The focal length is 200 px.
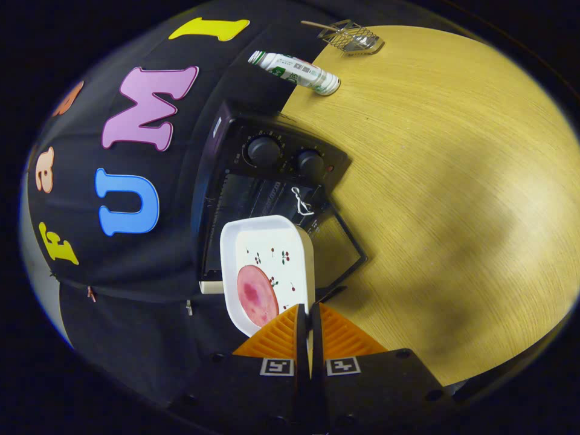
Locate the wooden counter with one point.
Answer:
(451,181)

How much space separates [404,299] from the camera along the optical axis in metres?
0.200

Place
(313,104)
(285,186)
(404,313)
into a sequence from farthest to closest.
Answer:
1. (313,104)
2. (285,186)
3. (404,313)

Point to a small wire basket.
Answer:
[353,38]

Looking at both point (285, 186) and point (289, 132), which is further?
point (285, 186)

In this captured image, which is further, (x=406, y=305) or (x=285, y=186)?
(x=285, y=186)

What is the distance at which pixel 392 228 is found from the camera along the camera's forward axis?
22.7 cm

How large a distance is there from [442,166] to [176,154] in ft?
2.418

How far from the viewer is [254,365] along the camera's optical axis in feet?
0.194

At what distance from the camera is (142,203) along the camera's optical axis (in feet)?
2.090

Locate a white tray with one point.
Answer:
(268, 242)

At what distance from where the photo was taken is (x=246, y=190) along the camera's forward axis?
0.257 meters

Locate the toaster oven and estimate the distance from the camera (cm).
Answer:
(275, 174), 24.1 cm

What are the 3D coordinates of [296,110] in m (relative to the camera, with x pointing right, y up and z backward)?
(0.010, 0.322, -0.447)

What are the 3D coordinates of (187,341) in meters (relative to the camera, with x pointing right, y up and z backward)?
(-0.459, -0.589, -0.593)

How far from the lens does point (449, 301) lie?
151mm

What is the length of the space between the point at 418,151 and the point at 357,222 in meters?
0.142

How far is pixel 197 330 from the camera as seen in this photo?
2.161 feet

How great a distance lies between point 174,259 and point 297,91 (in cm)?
97.2

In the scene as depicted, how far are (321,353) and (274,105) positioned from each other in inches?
29.23

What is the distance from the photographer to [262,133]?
19.4 centimetres
